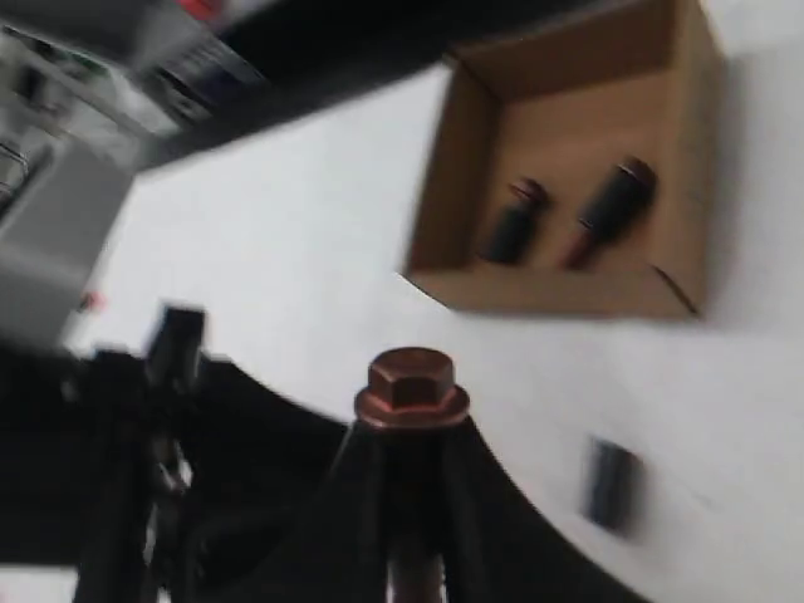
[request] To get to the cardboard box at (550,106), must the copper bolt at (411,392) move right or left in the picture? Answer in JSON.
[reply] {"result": "right"}
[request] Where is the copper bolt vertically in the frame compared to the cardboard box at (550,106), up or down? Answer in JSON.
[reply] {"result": "down"}
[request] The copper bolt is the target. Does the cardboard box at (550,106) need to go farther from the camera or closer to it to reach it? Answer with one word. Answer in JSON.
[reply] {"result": "closer"}
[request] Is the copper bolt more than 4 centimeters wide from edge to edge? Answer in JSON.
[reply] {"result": false}
